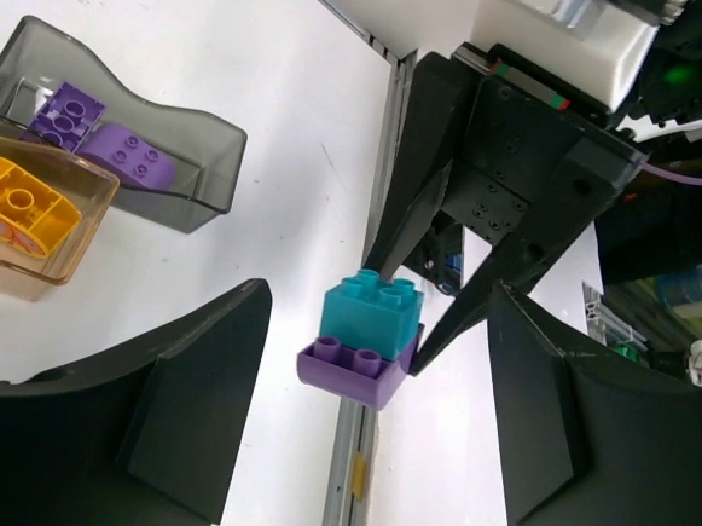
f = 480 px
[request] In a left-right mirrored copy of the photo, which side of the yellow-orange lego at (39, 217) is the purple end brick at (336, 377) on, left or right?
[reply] left
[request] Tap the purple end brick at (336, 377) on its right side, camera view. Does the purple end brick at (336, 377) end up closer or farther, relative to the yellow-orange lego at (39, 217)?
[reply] closer
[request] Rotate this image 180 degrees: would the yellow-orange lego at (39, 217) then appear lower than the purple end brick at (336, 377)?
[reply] yes
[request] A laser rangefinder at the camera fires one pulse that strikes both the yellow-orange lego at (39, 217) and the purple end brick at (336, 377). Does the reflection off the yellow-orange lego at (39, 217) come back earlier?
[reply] no
